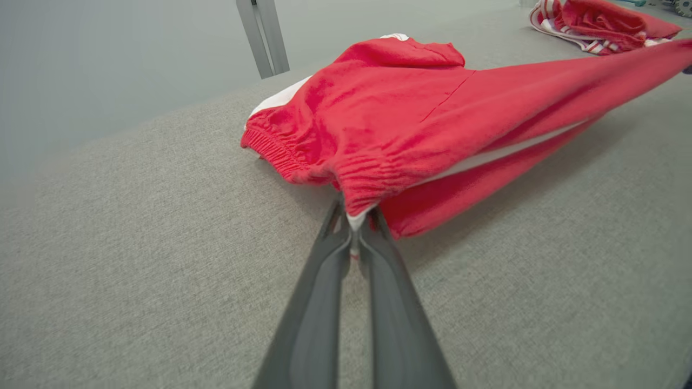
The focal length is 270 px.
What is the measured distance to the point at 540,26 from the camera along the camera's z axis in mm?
405

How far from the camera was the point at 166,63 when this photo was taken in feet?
1.767

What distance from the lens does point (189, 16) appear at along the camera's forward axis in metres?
0.513

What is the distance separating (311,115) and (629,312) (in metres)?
0.249

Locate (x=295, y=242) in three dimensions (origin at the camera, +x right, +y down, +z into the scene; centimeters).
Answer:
(-3.4, 3.8, 17.7)

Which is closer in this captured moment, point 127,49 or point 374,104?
point 374,104

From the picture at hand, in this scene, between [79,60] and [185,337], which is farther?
[79,60]

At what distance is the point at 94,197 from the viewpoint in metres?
0.224

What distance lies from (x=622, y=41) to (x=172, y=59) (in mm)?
757

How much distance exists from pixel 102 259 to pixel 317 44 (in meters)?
0.657

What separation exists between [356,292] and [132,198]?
0.203 meters

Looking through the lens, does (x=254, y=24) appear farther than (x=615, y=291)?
Yes

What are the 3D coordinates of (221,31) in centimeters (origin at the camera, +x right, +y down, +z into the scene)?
(-26.8, -33.5, 55.8)

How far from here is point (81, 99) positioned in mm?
495

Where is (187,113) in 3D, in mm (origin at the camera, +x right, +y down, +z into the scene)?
(-195, -91, 323)

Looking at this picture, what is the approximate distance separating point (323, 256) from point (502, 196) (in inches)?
6.70

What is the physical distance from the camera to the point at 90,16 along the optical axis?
435 millimetres

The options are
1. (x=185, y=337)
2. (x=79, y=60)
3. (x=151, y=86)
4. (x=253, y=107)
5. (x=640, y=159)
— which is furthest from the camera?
(x=151, y=86)

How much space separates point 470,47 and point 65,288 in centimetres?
49.9

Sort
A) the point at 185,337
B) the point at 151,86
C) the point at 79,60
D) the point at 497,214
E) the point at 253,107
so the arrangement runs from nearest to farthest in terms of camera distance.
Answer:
the point at 185,337 → the point at 497,214 → the point at 253,107 → the point at 79,60 → the point at 151,86

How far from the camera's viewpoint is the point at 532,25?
0.411 m

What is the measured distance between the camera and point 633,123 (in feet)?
0.791

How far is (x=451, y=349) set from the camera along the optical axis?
0.446 ft
